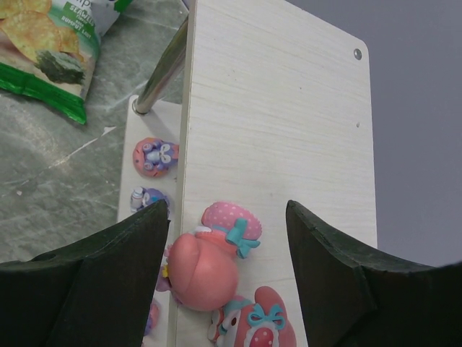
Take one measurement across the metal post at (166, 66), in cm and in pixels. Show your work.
Actual size: about 2.5 cm
Edge pixels: (158, 62), (178, 74)
Size in pixels = sqrt((178 - 158)^2 + (74 - 62)^2) = 23 px
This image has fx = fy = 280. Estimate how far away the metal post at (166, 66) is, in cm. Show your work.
Distance = focal length * actual size / size in pixels = 280 * 2.5 / 23 = 30.4 cm
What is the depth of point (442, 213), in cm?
46.9
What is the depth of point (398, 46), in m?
0.371
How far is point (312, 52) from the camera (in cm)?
26.1
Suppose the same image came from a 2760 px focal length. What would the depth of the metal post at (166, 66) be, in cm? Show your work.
Distance = focal length * actual size / size in pixels = 2760 * 2.5 / 23 = 300.0 cm
